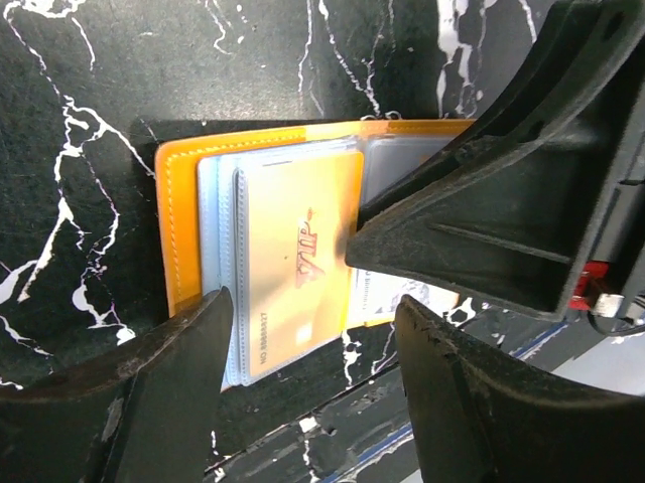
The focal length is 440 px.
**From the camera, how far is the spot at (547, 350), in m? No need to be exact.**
0.37 meters

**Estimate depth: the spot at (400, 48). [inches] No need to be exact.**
7 inches

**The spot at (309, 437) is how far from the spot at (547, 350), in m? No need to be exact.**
0.24 meters

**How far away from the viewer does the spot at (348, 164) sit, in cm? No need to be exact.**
17 centimeters

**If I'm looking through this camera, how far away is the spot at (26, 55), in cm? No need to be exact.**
11 centimeters

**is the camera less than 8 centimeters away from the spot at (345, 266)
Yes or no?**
No

